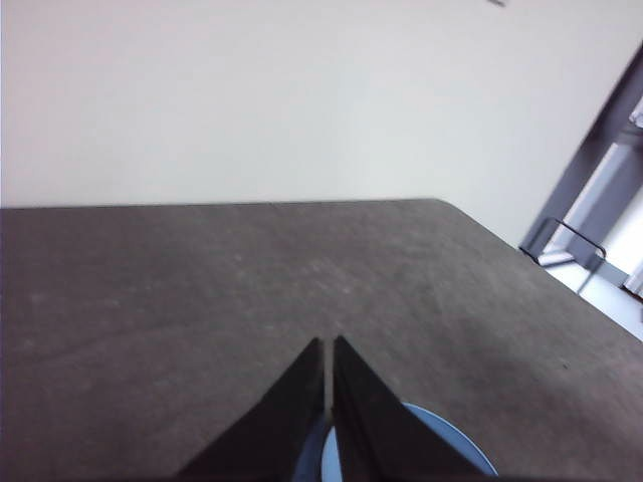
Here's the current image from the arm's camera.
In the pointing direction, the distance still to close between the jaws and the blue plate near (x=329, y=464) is 23 cm.
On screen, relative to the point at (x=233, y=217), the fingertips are lower.
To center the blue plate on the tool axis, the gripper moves 0 cm to the left and 28 cm down.
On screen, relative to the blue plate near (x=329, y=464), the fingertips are higher.
